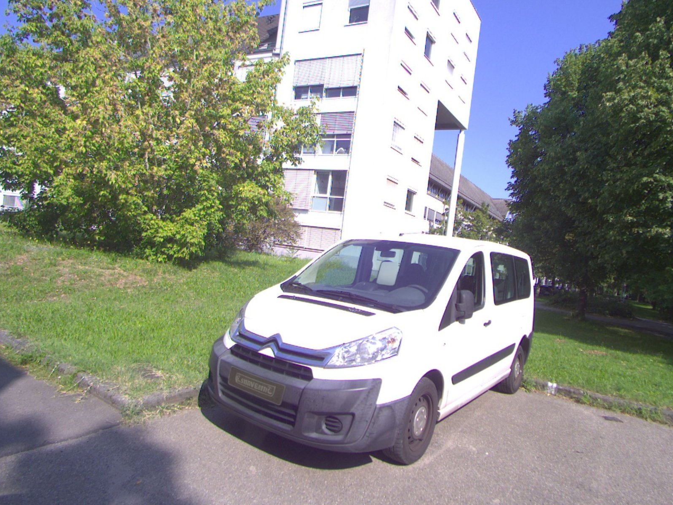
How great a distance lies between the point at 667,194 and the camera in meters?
8.79

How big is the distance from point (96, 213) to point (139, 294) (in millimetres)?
4466

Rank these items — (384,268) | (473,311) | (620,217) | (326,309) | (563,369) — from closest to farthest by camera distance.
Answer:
(326,309) < (473,311) < (384,268) < (563,369) < (620,217)

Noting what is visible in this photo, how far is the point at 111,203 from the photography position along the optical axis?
10.5 m

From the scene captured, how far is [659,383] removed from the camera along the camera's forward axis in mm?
6275

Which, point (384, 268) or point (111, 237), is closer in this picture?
point (384, 268)

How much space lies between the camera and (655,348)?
11.2 meters

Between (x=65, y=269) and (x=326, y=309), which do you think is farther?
(x=65, y=269)

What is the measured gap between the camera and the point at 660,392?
578cm

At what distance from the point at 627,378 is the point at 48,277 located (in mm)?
10307

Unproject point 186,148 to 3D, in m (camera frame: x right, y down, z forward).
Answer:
(-3.76, -2.51, 10.82)

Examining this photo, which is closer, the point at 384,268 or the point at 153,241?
the point at 384,268

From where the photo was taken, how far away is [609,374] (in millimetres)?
6492

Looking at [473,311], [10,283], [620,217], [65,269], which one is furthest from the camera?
[620,217]

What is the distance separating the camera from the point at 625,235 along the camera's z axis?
9.79 metres

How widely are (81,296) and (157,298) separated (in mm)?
1174

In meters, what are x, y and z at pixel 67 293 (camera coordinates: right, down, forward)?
(-4.64, 0.69, 7.46)

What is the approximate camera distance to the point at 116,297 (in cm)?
745

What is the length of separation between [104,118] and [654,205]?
38.5 ft

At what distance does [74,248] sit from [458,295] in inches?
421

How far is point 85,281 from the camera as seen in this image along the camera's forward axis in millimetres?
8205

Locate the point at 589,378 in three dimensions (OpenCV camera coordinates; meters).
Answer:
(3.85, 1.83, 6.04)

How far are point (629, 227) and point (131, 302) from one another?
36.8ft
